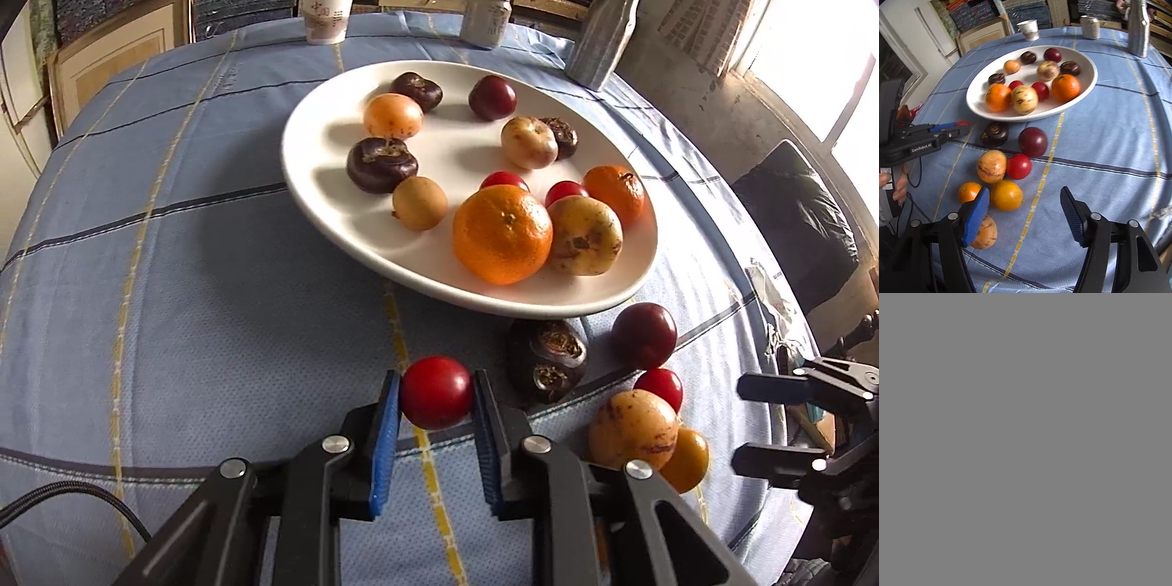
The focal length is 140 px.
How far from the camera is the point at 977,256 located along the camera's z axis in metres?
0.137

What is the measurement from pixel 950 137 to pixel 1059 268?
0.733 ft

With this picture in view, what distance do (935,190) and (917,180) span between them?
8.1 cm

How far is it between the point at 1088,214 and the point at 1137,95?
0.248 metres

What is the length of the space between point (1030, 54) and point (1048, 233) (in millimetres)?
359

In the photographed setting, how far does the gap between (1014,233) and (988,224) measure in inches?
1.40

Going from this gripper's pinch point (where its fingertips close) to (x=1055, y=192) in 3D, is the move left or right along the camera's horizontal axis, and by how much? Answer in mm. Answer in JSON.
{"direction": "right", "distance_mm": 35}

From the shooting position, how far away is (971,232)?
0.069 meters

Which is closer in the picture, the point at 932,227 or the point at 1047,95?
the point at 932,227

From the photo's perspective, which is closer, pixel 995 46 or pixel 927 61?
pixel 995 46

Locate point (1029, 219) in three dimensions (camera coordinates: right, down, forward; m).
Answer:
(0.005, 0.087, 0.149)

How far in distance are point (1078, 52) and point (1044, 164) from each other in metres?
0.253

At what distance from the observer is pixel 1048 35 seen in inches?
16.51

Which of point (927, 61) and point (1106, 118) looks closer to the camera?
point (1106, 118)

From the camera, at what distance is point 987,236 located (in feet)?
0.415

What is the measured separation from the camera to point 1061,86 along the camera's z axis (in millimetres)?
179

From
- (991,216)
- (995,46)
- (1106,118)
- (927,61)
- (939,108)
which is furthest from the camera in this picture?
(927,61)

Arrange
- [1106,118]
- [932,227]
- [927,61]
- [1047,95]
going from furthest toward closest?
[927,61] → [1047,95] → [1106,118] → [932,227]

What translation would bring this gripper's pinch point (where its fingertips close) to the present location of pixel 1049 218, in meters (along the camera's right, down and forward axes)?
(0.027, 0.039, 0.017)

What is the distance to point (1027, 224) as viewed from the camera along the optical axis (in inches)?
5.77

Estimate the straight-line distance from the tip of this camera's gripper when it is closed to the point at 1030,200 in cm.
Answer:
4.0

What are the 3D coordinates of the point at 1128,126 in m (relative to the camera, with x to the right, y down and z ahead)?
(0.154, -0.032, 0.166)

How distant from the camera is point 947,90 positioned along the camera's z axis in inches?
15.33

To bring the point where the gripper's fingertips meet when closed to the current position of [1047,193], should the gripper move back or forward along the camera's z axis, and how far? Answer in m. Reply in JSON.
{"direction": "forward", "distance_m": 0.032}

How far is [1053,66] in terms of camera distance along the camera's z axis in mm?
221

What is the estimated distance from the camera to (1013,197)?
142 millimetres

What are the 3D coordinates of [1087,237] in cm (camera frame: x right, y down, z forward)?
(3.6, 5.1, 6.0)
